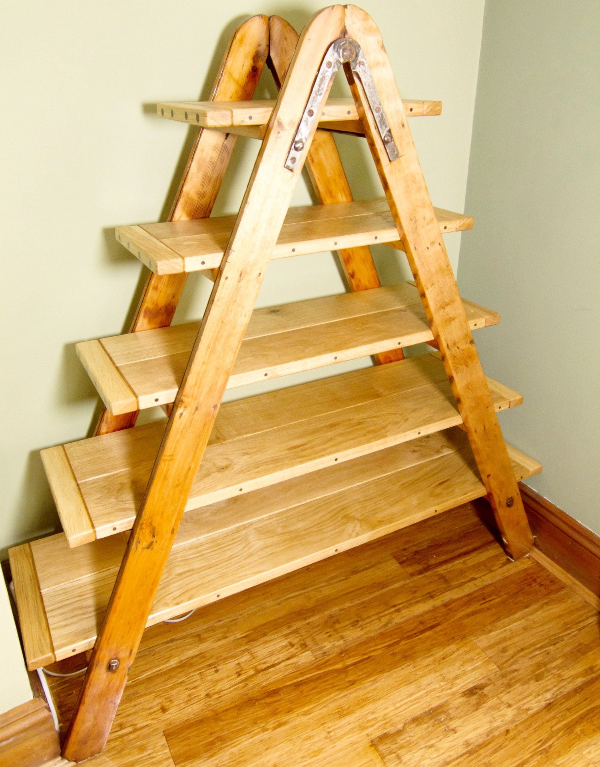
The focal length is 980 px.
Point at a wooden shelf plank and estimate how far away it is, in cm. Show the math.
Pixel: (264, 535)
Endpoints: (45, 607), (521, 454)
Size in the image = √((521 - 45)² + (607 - 454)²) = 500 px
Real size ≈ 114.5 cm
Distance = focal length × real size / size in the image = 980 × 114.5 / 500 = 224.4 cm
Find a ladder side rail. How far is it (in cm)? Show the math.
Pixel: (198, 397)
Endpoints: (80, 757), (337, 5)
Size in the image = √((337 - 80)² + (757 - 5)²) = 795 px
Real size ≈ 154.5 cm
Distance = focal length × real size / size in the image = 980 × 154.5 / 795 = 190.5 cm
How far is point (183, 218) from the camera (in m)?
2.135
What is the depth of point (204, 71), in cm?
212.1
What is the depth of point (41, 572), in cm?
213.5
